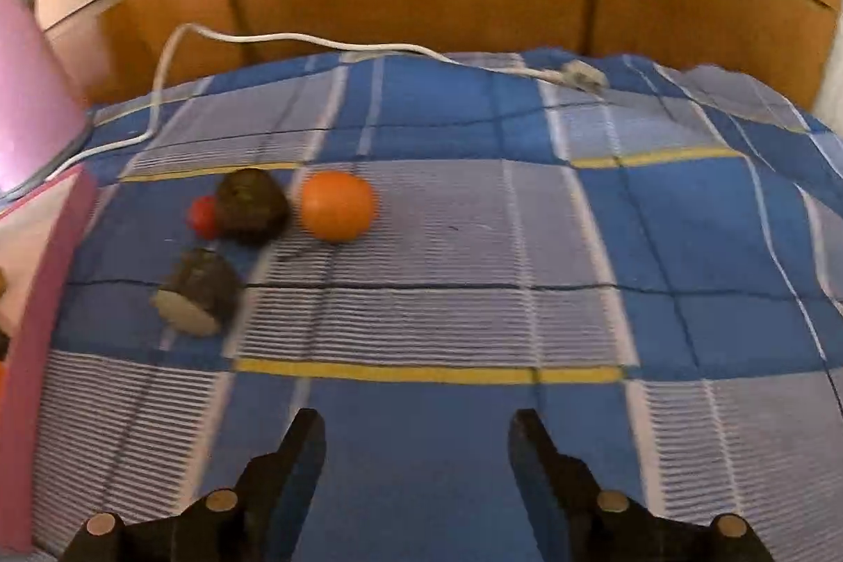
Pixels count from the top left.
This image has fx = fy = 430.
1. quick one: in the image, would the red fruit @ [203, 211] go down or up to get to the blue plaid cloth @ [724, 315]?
Down.
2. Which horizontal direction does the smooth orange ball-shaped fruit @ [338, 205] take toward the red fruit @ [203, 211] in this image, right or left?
Left.
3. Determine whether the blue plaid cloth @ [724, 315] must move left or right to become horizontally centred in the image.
Left.
